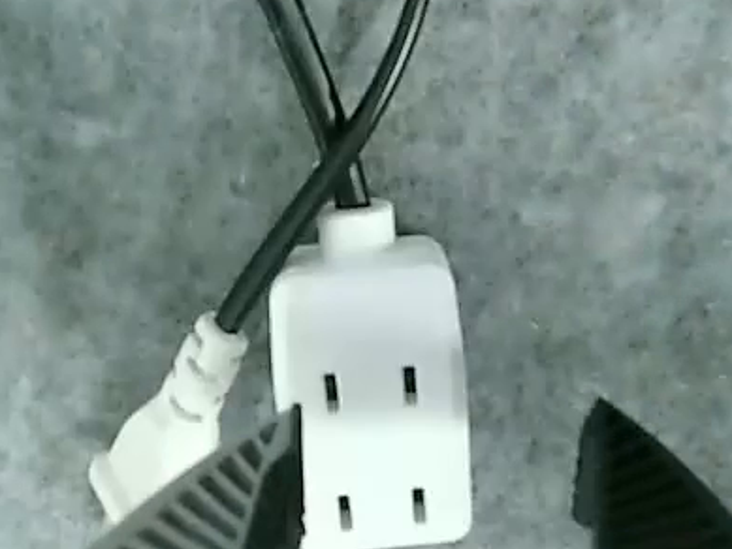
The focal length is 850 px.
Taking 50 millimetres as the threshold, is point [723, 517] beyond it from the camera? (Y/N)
Y
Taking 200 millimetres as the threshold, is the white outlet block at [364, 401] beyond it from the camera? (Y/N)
N
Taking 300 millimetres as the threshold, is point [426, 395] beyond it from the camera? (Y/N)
N
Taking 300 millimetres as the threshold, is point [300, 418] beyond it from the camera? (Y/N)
N
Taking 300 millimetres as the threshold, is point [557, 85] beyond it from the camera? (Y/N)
N
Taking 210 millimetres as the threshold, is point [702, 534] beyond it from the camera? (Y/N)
N
